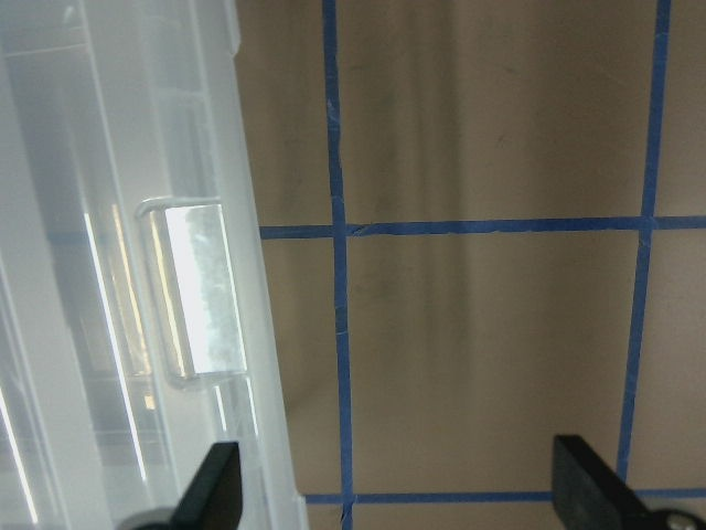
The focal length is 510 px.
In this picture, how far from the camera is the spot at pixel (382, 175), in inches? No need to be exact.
about 15 in
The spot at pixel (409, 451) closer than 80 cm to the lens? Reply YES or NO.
YES
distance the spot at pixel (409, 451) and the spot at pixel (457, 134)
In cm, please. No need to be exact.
about 26 cm
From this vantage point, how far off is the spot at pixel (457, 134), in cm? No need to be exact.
about 38 cm
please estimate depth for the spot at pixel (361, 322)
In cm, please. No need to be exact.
about 41 cm
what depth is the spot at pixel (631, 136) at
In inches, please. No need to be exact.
about 15 in
